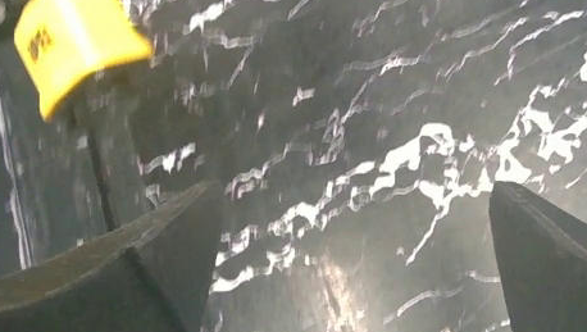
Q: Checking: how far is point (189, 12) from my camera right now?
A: ~43.4 centimetres.
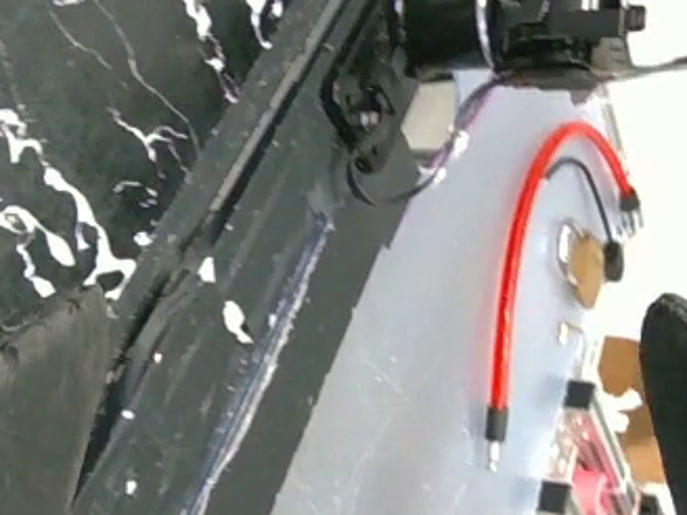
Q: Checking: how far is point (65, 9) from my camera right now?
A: ~33.2 centimetres.
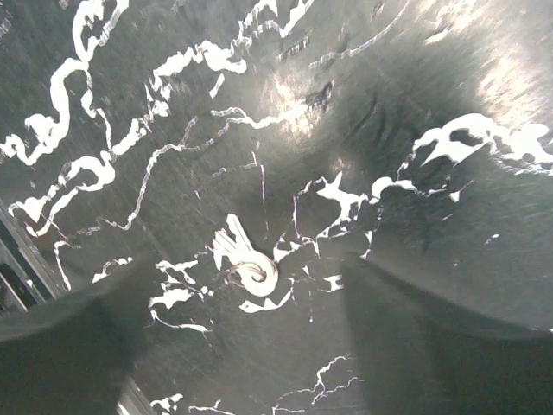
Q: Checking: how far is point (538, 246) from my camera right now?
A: ~15.0 centimetres.
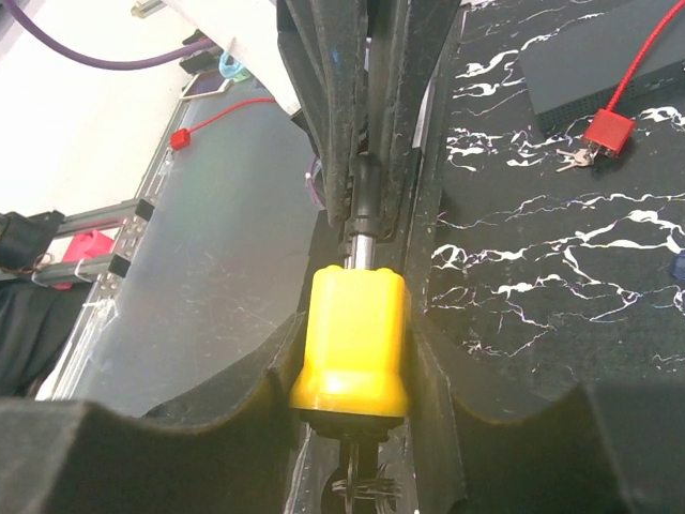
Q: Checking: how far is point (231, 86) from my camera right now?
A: ~88.9 centimetres.
